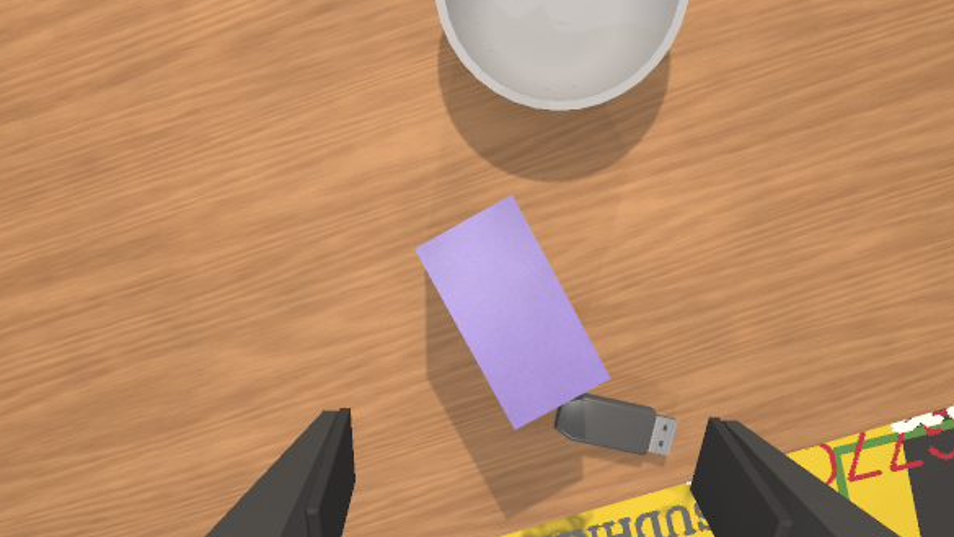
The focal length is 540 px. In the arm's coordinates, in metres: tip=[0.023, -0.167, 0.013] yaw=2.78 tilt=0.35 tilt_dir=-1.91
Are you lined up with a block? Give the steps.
Block: pixel (512, 312)
Going straight down, the gripper lands at: (499, 372)
Error right in the image: about 0.004 m
Error up in the image: about 0.019 m
Image right, in the arm's axes = (cos(yaw), sin(yaw)) = (cos(2.78), sin(2.78)) = (-0.935, 0.354)
Image up, in the arm's axes = (-sin(yaw), cos(yaw)) = (-0.354, -0.935)
Move = error right * image right + error up * image up = 0.004 * (-0.935, 0.354) + 0.019 * (-0.354, -0.935) = (-0.010, -0.016) m
Goal = tip + move = (0.023, -0.167) + (-0.010, -0.016) = (0.013, -0.183) m
Length of the move = sqrt((-0.010)^2 + (-0.016)^2) = 0.019 m
Lined up (within 0.02 m)? 0.019 < 0.02, so yes
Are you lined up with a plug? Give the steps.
Plug: pixel (615, 425)
Going straight down, the gripper lands at: (499, 372)
Error right in the image: about 0.048 m
Error up in the image: about -0.027 m
Image right, in the arm's axes = (cos(yaw), sin(yaw)) = (cos(2.78), sin(2.78)) = (-0.935, 0.354)
Image up, in the arm's axes = (-sin(yaw), cos(yaw)) = (-0.354, -0.935)
Move = error right * image right + error up * image up = 0.048 * (-0.935, 0.354) + (-0.027) * (-0.354, -0.935) = (-0.035, 0.042) m
Goal = tip + move = (0.023, -0.167) + (-0.035, 0.042) = (-0.012, -0.125) m
Length of the move = sqrt((-0.035)^2 + 0.042^2) = 0.055 m
Lined up (within 0.02 m)? 0.055 >= 0.02, so no
